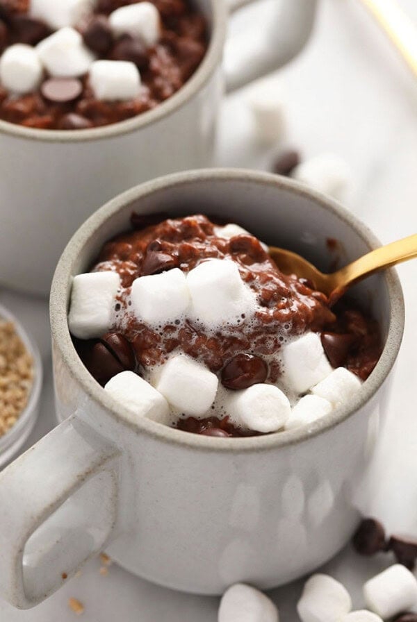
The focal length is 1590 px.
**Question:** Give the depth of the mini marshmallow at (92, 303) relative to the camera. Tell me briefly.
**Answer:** The mini marshmallow at (92, 303) lies at roughly 37.1 cm from the camera.

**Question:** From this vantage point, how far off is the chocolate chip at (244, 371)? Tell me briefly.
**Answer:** In this image, the depth of the chocolate chip at (244, 371) is roughly 36.4 cm.

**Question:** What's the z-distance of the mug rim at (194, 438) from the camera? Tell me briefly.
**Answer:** In this image, the depth of the mug rim at (194, 438) is roughly 33.9 cm.

